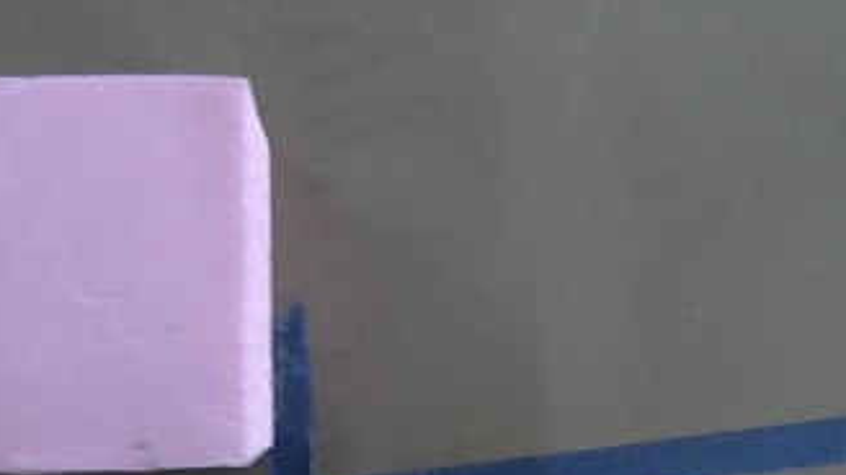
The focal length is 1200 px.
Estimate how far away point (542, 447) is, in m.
0.245
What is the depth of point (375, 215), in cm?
24.4
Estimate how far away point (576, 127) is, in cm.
25.1
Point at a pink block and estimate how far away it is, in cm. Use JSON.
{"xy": [45, 249], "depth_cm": 17.8}
